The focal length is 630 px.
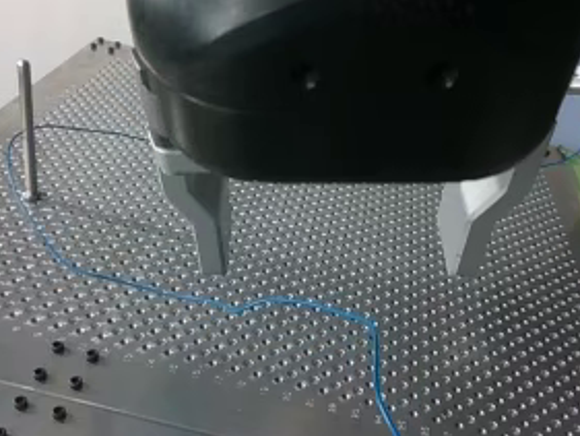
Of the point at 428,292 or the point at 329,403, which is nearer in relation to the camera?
the point at 329,403

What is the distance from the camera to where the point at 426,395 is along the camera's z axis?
1.839 feet

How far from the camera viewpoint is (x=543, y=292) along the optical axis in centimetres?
71.9

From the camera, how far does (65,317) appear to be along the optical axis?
0.561 m

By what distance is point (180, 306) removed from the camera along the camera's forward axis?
0.597 m

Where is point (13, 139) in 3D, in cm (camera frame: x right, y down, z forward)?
(-34.2, -9.7, 78.2)

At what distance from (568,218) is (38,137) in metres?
0.717

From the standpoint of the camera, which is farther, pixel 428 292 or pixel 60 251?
pixel 428 292

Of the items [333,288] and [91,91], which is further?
[91,91]

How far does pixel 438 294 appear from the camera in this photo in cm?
68.3

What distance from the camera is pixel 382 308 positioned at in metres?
0.647

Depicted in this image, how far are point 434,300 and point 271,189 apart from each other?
0.251 metres

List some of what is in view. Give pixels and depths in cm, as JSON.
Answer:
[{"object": "slim upright steel post", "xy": [29, 131], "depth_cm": 64.7}]

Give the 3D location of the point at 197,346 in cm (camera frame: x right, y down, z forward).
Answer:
(-8.3, 11.5, 56.0)

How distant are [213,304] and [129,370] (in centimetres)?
11.1

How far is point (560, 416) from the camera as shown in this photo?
1.866 feet

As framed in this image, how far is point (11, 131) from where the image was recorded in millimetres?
799

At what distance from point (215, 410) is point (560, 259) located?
49.5cm
